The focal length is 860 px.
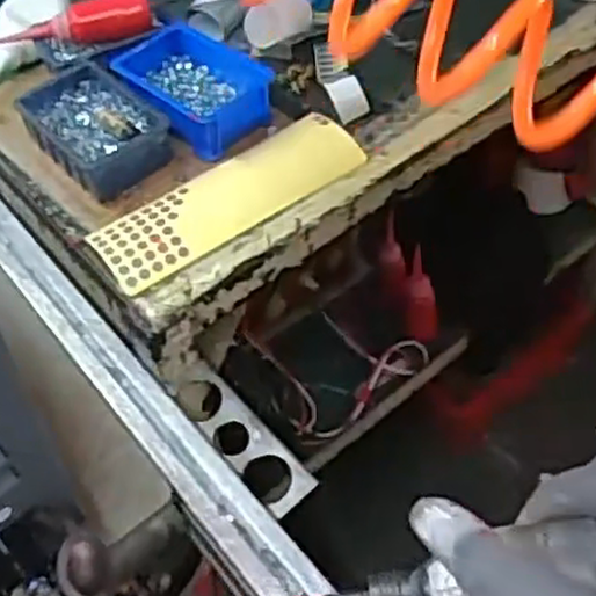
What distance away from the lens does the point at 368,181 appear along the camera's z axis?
788mm

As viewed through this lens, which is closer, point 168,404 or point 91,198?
point 168,404

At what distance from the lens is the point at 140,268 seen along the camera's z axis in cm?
71.6

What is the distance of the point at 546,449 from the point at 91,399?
99.5cm

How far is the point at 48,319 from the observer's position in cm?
72.1

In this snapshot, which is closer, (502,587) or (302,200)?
(502,587)

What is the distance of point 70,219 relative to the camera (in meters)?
0.76

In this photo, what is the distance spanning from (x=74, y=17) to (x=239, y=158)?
0.24 m

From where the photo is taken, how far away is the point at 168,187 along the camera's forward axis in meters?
0.79

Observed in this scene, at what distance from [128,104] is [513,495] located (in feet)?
3.20

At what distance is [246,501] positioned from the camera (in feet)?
2.02

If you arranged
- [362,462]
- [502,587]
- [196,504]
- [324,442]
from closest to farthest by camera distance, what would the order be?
1. [502,587]
2. [196,504]
3. [324,442]
4. [362,462]

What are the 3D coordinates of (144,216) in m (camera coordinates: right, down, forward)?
(-0.135, -0.072, 0.742)

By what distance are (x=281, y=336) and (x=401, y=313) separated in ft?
0.56

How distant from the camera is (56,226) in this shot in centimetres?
76.0

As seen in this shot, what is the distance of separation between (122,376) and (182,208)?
6.36 inches

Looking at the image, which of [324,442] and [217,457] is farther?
[324,442]

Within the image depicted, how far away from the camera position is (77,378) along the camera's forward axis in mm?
682

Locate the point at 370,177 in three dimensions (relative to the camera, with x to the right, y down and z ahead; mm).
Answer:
(66, -111, 790)

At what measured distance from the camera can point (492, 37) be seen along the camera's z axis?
1.063ft

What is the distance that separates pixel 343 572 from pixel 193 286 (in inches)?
30.52

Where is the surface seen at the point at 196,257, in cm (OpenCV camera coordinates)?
(-8.7, -3.5, 72.9)

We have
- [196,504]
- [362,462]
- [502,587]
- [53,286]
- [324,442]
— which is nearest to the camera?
[502,587]
